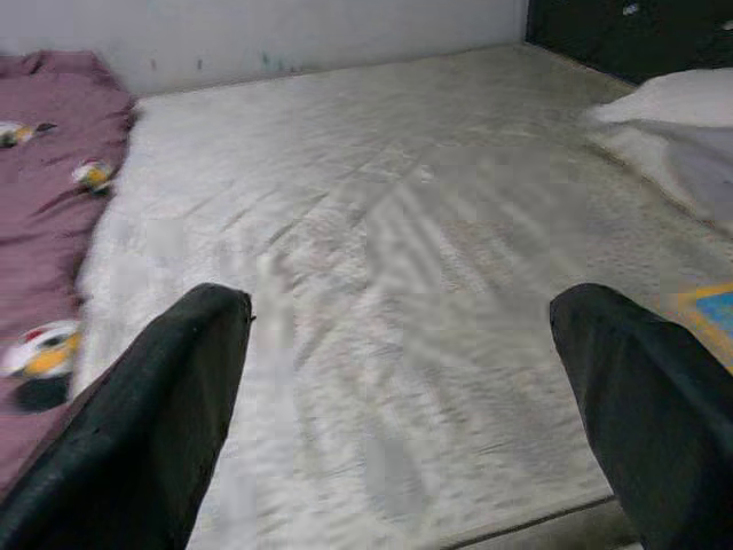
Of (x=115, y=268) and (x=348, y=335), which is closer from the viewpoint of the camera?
(x=348, y=335)

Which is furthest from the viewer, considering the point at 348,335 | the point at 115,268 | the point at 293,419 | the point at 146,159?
the point at 146,159

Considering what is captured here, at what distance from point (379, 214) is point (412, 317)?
0.240 meters

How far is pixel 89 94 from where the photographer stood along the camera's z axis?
110.2 cm

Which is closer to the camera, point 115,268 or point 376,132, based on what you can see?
point 115,268

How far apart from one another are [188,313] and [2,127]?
1.246m

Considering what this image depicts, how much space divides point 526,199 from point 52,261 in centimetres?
73.3

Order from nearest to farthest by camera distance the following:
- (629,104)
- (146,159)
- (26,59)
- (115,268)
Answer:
1. (115,268)
2. (629,104)
3. (146,159)
4. (26,59)

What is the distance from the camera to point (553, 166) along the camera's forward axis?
2.828 feet

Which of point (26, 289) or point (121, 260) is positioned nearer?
point (26, 289)

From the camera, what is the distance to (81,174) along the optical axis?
0.852 metres

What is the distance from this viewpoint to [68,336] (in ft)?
1.871

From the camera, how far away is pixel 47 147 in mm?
963

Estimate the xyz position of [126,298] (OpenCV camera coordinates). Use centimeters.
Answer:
(-33.4, 3.8, 64.1)

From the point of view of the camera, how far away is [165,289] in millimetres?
651

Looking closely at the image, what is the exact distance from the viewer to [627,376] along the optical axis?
0.077 meters

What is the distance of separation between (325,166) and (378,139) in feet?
0.510

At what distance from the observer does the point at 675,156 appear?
72.5 cm

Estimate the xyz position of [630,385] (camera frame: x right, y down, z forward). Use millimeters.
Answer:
(43, 19, 76)

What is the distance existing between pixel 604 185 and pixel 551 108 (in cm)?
35.6

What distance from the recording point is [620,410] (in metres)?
0.080

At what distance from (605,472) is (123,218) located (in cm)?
86.5

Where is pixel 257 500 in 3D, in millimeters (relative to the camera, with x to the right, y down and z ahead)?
(-100, 206, 418)
